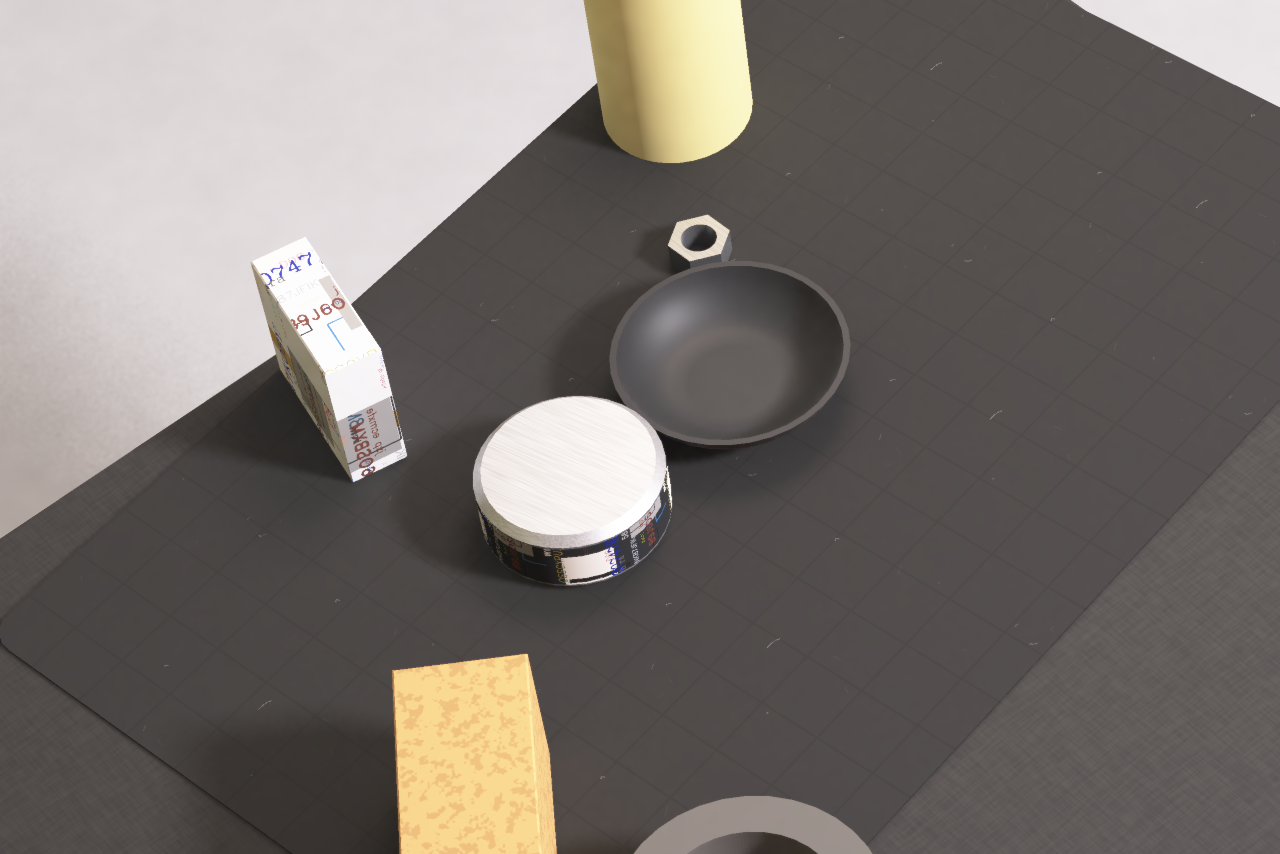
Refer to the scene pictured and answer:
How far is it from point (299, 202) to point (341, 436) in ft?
3.781

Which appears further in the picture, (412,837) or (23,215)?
(23,215)

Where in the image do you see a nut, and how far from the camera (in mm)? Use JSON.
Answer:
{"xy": [696, 236], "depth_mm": 1783}

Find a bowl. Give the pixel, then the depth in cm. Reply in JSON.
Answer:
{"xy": [730, 354], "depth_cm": 173.7}

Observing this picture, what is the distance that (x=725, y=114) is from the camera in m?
1.811

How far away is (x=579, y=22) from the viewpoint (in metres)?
2.915

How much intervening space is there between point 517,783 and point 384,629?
0.169 m

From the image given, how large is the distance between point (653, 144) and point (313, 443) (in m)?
0.224

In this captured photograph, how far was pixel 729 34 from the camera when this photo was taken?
1.780m

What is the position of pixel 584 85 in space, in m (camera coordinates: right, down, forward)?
(-0.042, -0.256, 2.872)

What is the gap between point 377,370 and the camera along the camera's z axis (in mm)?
1675

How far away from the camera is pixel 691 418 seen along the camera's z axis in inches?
67.56

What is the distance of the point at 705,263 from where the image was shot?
1.767 metres

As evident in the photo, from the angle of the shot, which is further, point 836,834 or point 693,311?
point 693,311

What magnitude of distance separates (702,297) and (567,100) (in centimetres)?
113.4

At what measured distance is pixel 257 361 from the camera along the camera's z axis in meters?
2.732

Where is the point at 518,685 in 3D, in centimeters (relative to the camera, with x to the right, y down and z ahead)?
(-4.9, 10.4, 154.7)

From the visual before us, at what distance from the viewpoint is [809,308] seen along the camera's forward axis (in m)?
1.733

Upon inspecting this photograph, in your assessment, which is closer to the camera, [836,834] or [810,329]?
[836,834]
